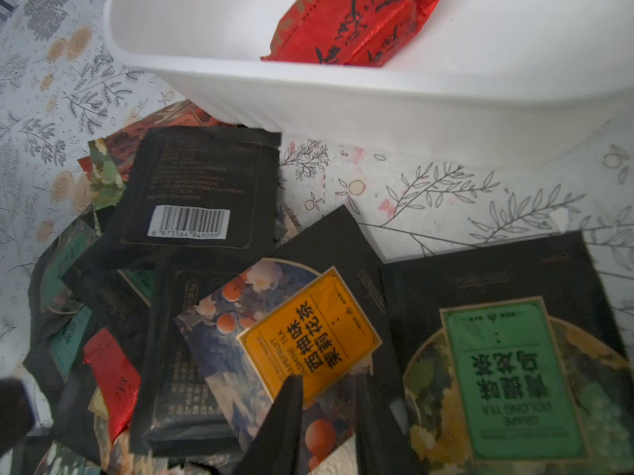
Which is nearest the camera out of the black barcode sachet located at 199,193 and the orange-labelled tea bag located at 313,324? orange-labelled tea bag
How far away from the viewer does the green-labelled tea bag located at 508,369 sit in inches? 3.8
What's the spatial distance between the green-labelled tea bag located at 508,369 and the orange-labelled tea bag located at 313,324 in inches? 3.0
